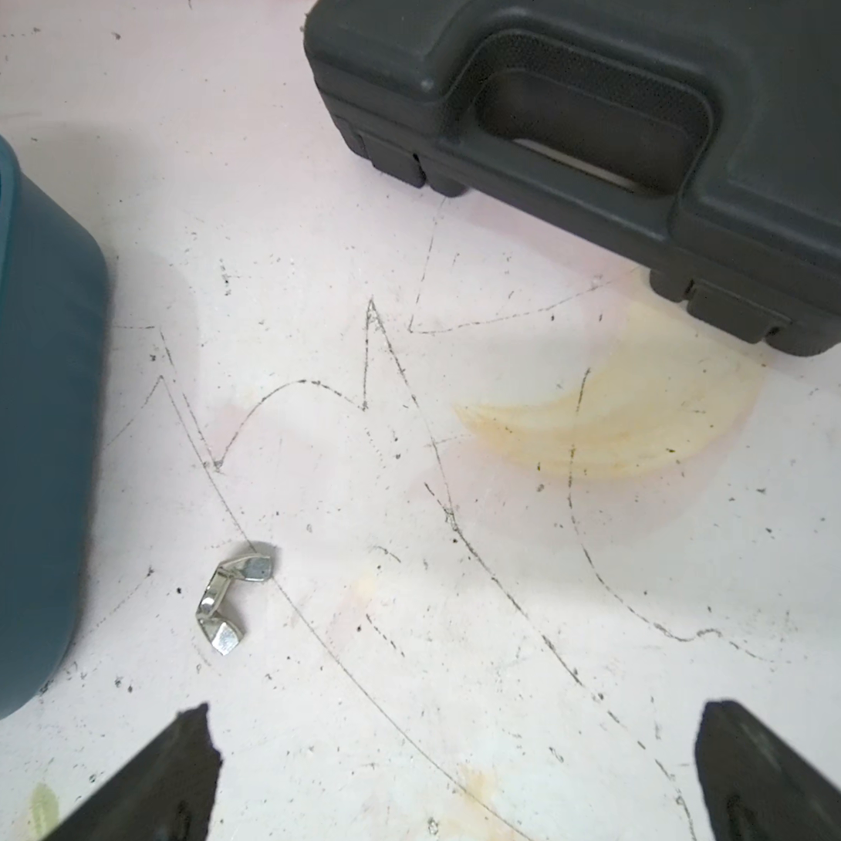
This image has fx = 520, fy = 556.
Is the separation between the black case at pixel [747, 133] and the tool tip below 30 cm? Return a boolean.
True

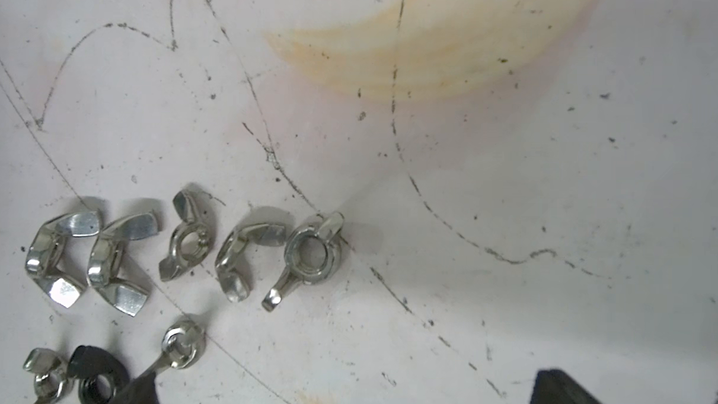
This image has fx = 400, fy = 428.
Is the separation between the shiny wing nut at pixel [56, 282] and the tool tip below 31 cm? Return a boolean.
True

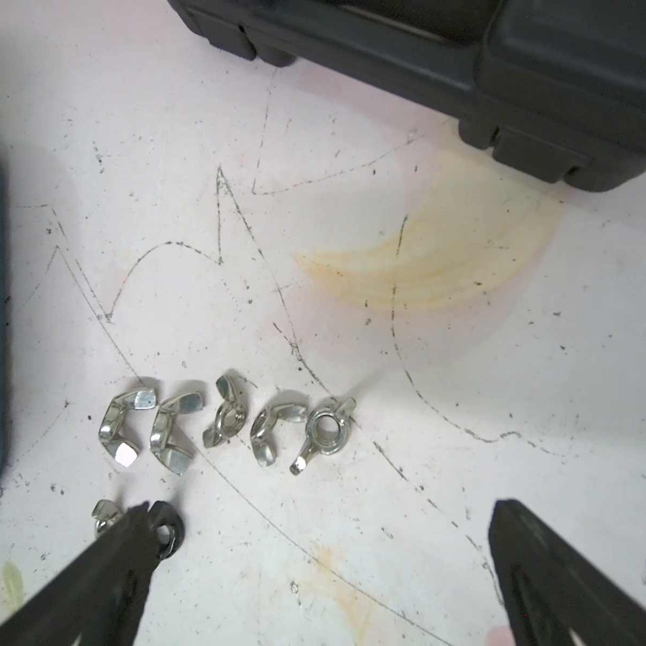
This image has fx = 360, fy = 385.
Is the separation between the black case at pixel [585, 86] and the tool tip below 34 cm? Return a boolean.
True

